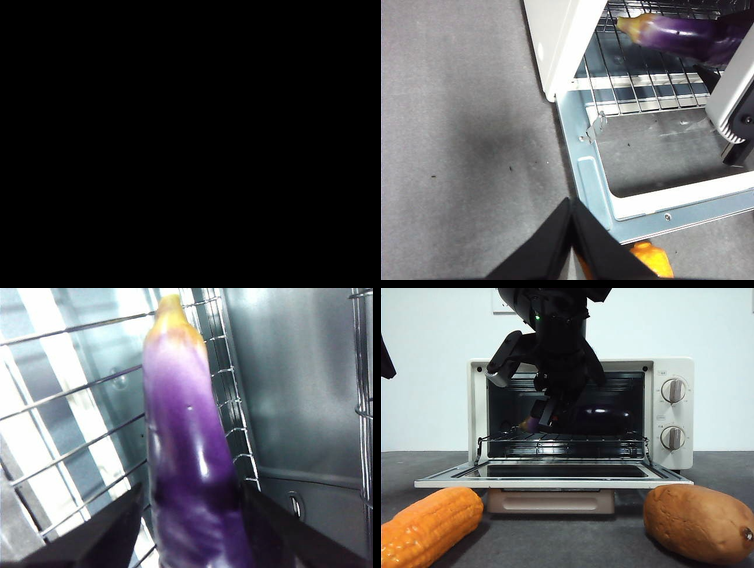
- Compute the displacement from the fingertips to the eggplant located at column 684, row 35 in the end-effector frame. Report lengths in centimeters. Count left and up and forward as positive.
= -11, +8, +17
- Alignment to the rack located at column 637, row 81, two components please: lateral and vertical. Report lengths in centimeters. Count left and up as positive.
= -8, +2
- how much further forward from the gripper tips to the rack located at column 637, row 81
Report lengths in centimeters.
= 22
